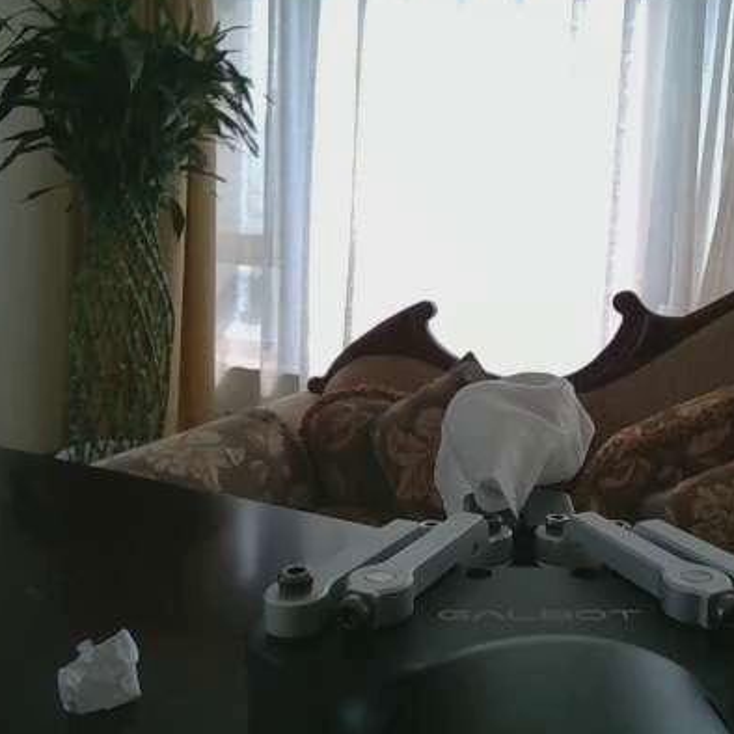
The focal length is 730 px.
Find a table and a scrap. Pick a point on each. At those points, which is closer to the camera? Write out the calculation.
Table: pixel (2, 572), depth ≈ 60.9 cm
Scrap: pixel (99, 673), depth ≈ 44.9 cm
Depths: 44.9 < 60.9
Answer: scrap
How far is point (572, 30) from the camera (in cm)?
239.3
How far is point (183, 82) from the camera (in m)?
2.067
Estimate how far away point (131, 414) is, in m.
2.238
